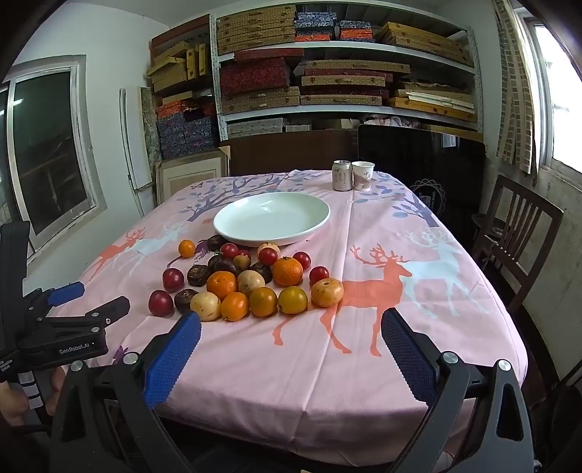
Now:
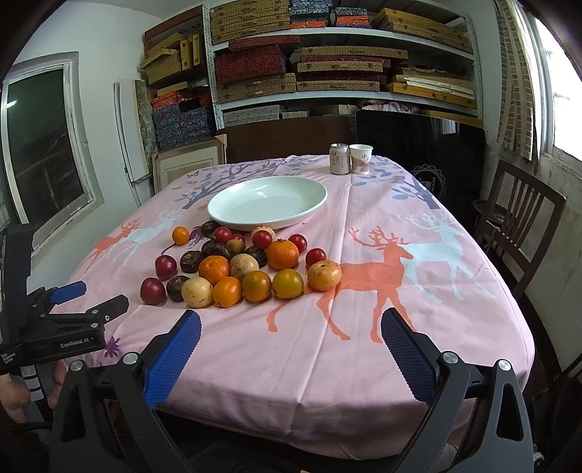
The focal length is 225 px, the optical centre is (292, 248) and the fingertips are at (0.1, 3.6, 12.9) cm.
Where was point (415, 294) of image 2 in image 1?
[413, 310]
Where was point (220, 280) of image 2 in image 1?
[228, 295]
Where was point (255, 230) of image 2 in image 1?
[261, 247]
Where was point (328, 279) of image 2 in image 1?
[331, 296]
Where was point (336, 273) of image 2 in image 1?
[339, 291]
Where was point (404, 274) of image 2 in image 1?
[403, 291]
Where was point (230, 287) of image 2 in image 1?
[237, 302]
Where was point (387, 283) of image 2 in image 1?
[386, 300]
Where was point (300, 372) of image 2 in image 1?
[304, 384]
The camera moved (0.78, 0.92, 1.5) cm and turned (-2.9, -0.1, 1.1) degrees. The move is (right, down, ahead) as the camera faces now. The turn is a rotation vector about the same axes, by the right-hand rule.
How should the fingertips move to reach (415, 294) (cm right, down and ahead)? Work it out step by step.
Match in image 1: (413, 310)
Lens distortion: too large to triangulate
Estimated depth: about 24.7 cm
Right of the camera: about 15.4 cm
Down from the camera: about 5.8 cm
From the fingertips = (right, down, depth) - fingertips = (15.4, 5.8, 24.7) - (0.1, 3.6, 12.9) = (15.3, 2.2, 11.8) cm
If I closed now, would that point be between the fingertips? no
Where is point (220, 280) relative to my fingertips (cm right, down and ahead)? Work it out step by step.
Match in image 1: (228, 295)
Lens distortion: small
With the camera's turn undone = (228, 295) rotated by (2.9, 0.1, -1.1) degrees = (230, 284)
Disparity in x = 230 - 220 = 10 px
Pixels from centre = 230 - 292 = -62 px
Depth = (focal length * move right - pixels from centre * move ahead) / disparity = (225 * 0.78 - (-62) * 1.5) / 10 = (175.5 - (-93)) / 10 = 268.5 / 10 = 26.9 cm
Right of the camera: about -8.9 cm
Down from the camera: about 4.1 cm
From the fingertips = (right, down, depth) - fingertips = (-8.9, 4.1, 26.9) - (0.1, 3.6, 12.9) = (-9.0, 0.5, 14.0) cm
If I closed now, would that point be between the fingertips? no
